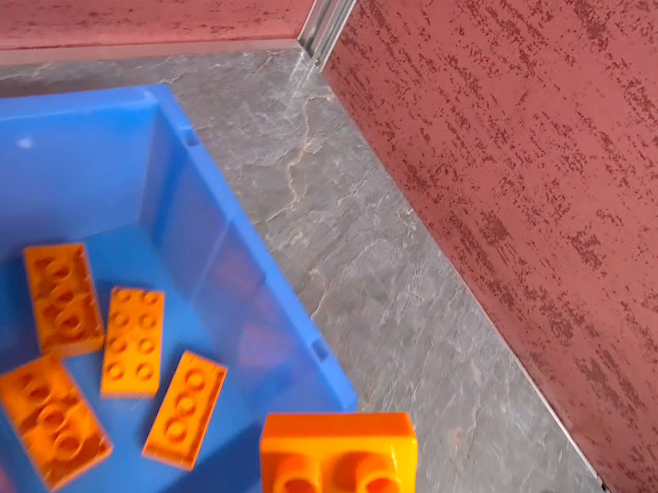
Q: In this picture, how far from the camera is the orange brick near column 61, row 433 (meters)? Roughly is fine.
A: 0.22 m.
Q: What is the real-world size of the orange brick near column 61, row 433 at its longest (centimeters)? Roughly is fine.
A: 6 cm.
